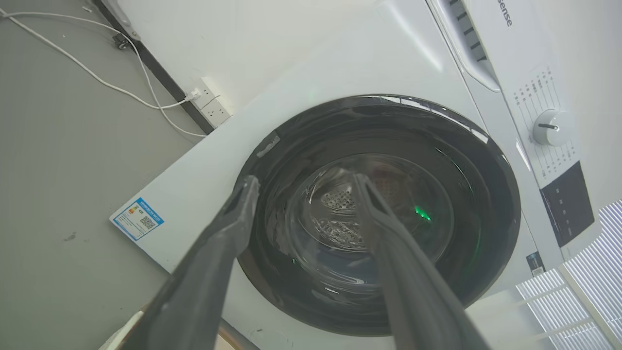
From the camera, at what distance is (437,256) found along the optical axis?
43.0cm

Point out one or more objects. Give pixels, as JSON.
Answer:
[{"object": "wall socket", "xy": [211, 104]}]
